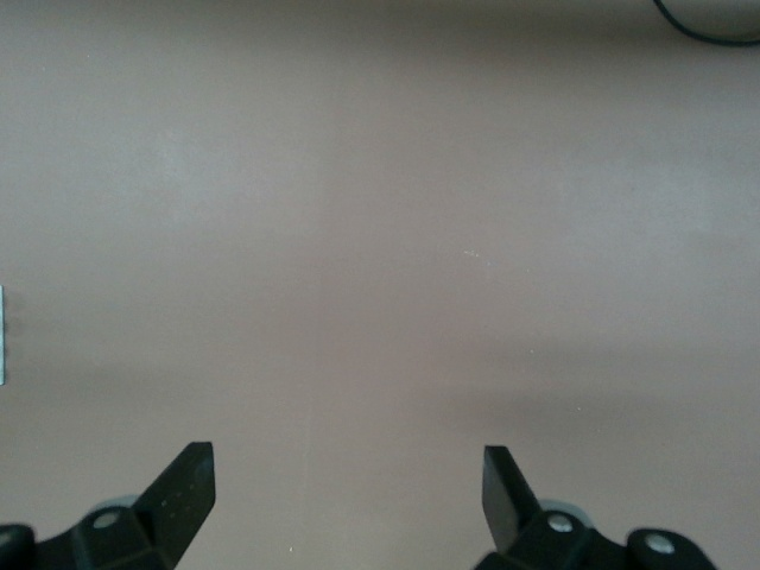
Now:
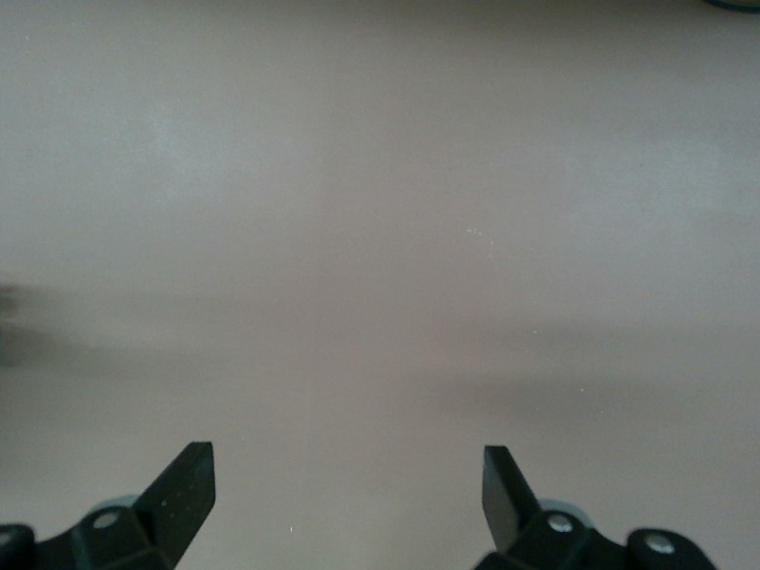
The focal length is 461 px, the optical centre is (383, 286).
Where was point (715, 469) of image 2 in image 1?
[713, 488]
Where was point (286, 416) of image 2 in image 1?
[287, 434]
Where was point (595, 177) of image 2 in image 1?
[588, 200]
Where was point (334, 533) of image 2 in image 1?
[334, 553]
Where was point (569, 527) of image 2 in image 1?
on the gripper
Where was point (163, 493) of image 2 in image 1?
on the gripper
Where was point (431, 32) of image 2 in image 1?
[429, 63]
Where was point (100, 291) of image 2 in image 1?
[106, 311]
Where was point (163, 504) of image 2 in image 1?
on the gripper
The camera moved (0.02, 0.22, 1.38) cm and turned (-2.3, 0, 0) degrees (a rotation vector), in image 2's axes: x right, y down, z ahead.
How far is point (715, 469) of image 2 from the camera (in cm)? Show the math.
Same point in image 1: (713, 488)
Lens distortion: small
Without the rotation = (713, 488) rotated by (2.3, 0, 0) degrees = (708, 466)
Parallax in x = 708 - 715 = -7 px, too small to triangulate
Depth ≈ 60.8 cm
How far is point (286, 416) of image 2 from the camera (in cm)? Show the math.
Same point in image 1: (287, 434)
Lens distortion: small
Without the rotation = (287, 434) rotated by (2.3, 0, 0) degrees = (288, 414)
Parallax in x = 288 - 286 = 2 px, too small to triangulate
Depth ≈ 59.2 cm
